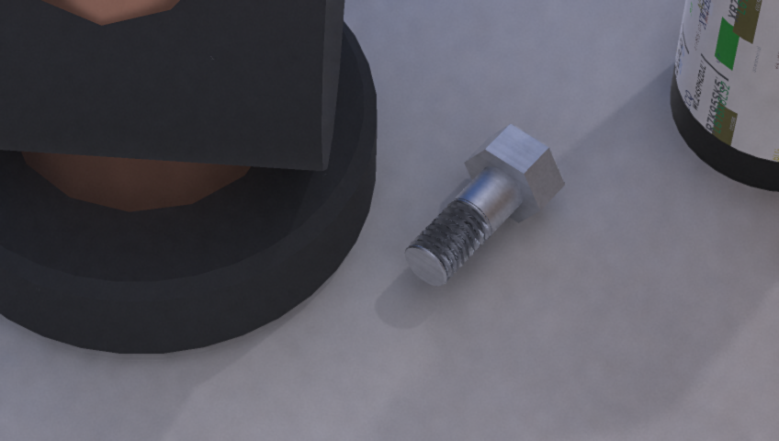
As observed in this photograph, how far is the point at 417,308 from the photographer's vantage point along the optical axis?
0.73m

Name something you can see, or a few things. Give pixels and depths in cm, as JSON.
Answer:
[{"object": "bolt", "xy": [491, 197], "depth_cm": 73.5}]

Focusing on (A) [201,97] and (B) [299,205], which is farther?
(B) [299,205]

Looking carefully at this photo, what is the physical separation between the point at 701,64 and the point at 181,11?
7.12 inches

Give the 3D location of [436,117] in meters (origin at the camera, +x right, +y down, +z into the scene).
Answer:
(0.015, -0.032, 0.777)

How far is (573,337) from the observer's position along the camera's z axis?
2.393 ft

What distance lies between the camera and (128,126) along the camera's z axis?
0.66 meters

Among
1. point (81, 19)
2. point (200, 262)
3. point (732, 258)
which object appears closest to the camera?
point (81, 19)

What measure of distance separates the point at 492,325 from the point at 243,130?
116 millimetres

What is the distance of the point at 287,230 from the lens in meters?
0.71

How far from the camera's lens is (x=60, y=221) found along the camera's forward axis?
707mm

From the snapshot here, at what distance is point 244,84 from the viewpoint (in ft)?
2.12

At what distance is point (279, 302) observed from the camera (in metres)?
0.72

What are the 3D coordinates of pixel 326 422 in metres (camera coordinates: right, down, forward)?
(-0.018, 0.058, 0.710)

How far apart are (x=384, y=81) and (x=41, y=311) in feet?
0.47

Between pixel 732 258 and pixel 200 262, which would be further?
pixel 732 258

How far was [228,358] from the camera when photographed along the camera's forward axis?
72.2cm

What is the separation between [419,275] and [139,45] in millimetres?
134
